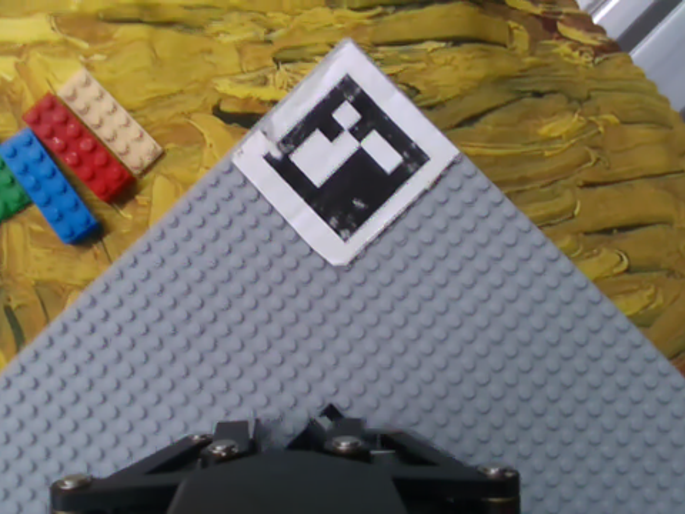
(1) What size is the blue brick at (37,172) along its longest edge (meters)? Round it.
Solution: 0.05 meters
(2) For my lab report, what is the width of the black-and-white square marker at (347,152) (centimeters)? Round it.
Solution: 7 centimeters
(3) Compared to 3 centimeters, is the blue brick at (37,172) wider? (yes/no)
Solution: No
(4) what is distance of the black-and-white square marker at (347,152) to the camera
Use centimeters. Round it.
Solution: 27 centimeters
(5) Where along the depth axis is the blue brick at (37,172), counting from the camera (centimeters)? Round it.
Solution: 27 centimeters
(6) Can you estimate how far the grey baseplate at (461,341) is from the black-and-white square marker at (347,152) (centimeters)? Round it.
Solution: 9 centimeters
